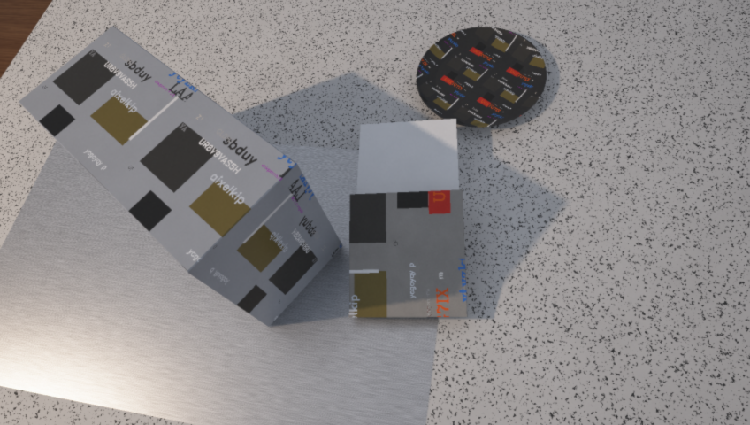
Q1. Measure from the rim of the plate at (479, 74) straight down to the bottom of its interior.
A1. 0.9 cm

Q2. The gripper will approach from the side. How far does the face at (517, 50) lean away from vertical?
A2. 70 deg

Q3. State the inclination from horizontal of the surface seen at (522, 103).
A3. 21 deg

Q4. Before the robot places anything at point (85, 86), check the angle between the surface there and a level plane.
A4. 0 deg

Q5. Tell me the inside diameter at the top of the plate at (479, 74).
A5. 14.1 cm

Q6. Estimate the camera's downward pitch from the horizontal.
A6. 63 deg

